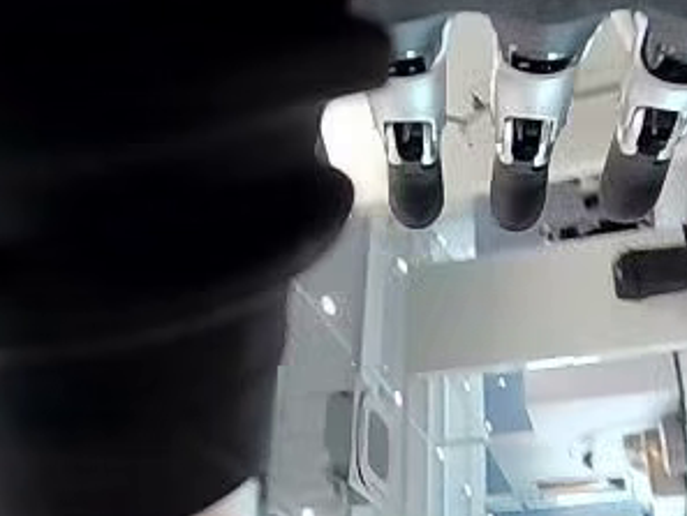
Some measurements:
The distance from the camera to the surface at (570,5) is 8.8 cm.
The estimated depth of the surface at (68,170) from the camera is 5.4 cm.
Of the surface at (547,72) and the surface at (533,186), the more distant from the viewpoint is the surface at (533,186).
